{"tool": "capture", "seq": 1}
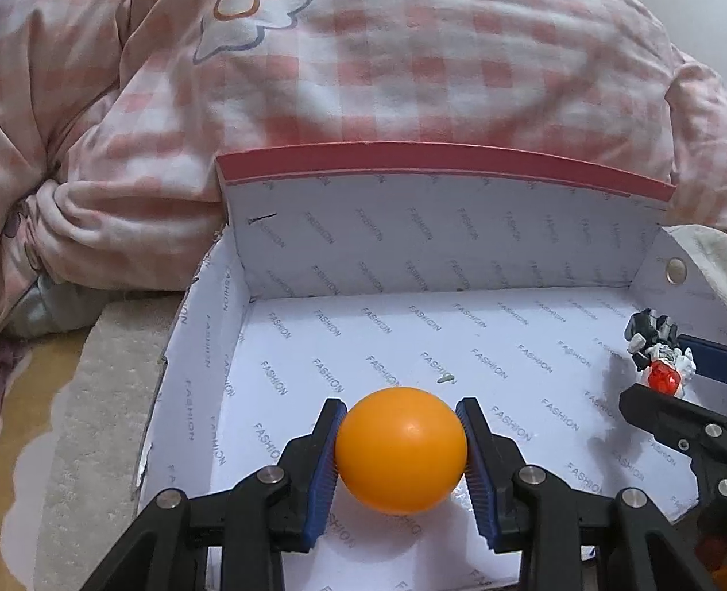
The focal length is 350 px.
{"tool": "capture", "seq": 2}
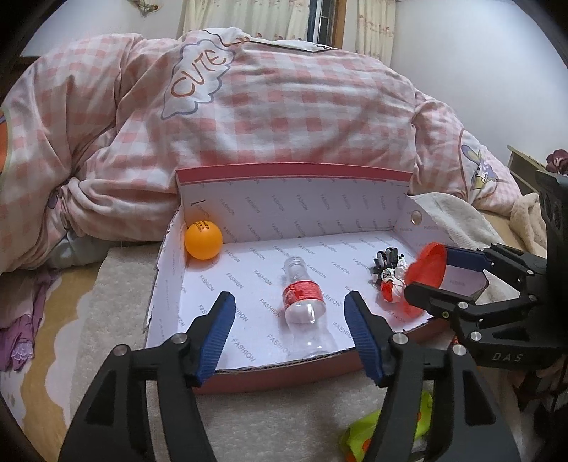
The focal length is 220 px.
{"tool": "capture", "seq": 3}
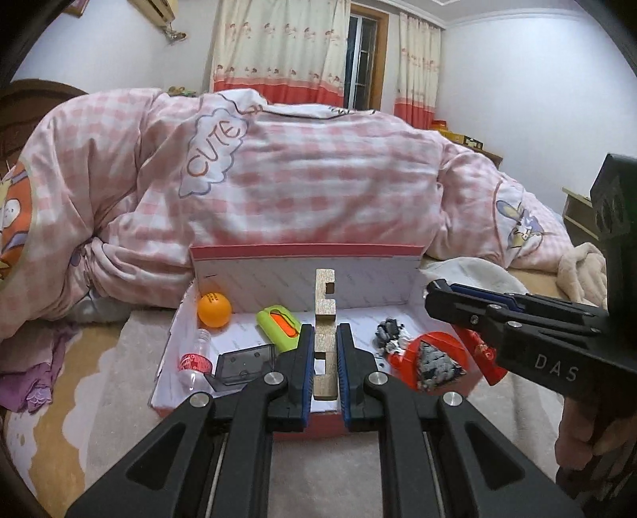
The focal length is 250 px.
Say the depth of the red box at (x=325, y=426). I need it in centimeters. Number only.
14.8
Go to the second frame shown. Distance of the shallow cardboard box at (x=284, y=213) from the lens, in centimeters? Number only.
23.7
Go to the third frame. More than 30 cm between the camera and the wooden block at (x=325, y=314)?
No.
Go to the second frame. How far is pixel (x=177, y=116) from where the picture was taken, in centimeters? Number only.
16.8
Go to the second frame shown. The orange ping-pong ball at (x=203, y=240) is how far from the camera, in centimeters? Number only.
19.6
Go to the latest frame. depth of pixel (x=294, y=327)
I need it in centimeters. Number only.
24.9
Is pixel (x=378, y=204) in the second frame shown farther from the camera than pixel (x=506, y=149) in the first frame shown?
Yes.
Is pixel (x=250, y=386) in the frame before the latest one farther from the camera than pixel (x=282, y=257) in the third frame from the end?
No.
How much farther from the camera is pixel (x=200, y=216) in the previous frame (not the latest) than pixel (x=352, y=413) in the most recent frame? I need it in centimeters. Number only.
14.4
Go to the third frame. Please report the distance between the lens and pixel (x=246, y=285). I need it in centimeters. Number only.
26.6
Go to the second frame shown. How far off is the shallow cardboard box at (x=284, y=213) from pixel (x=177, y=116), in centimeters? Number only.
15.6
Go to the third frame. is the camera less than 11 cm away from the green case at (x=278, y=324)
No.
